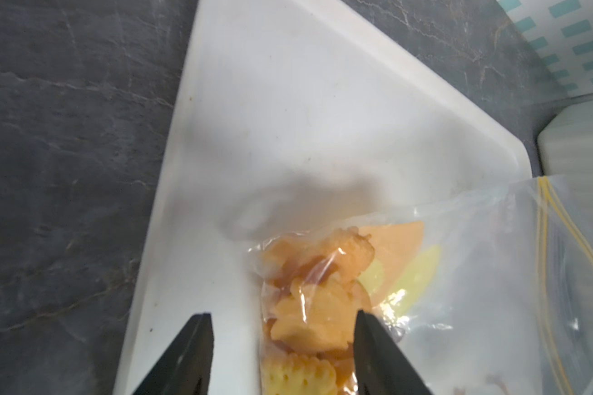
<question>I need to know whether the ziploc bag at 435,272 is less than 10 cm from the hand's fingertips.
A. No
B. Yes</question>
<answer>A.</answer>
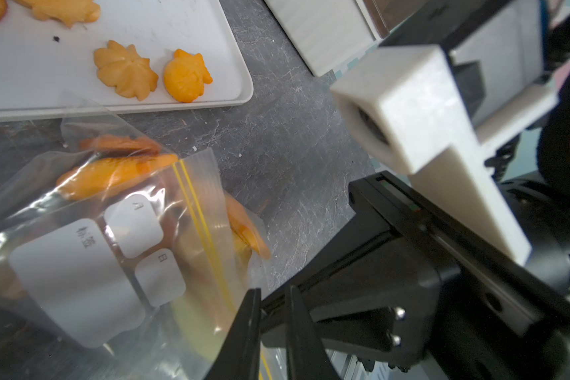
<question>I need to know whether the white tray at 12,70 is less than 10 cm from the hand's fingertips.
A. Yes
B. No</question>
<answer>B.</answer>
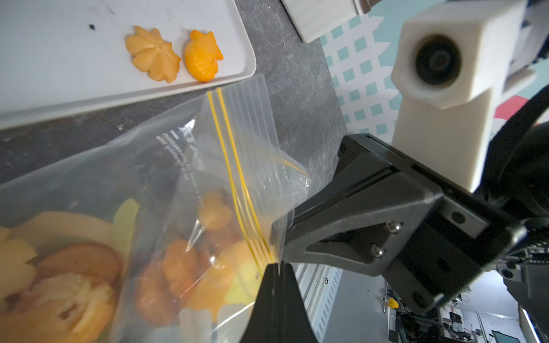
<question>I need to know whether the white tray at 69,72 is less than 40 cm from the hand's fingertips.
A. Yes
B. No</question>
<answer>A.</answer>
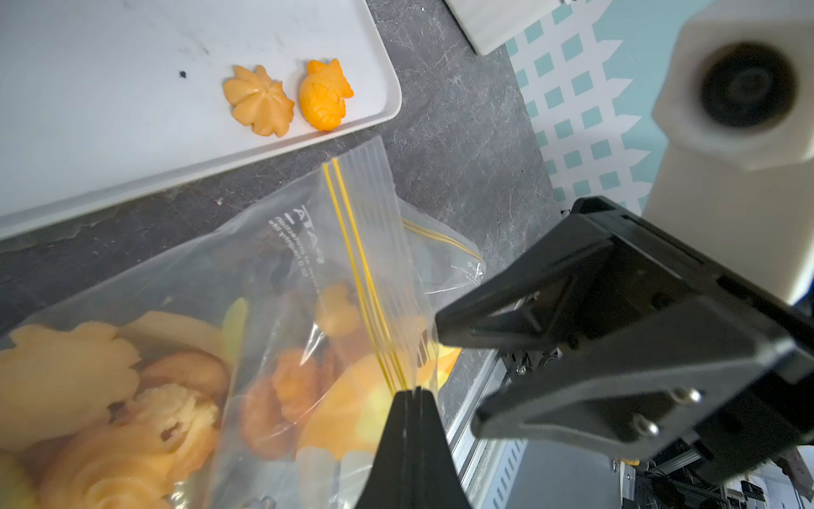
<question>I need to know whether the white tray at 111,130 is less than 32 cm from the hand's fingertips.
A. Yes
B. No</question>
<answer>A.</answer>
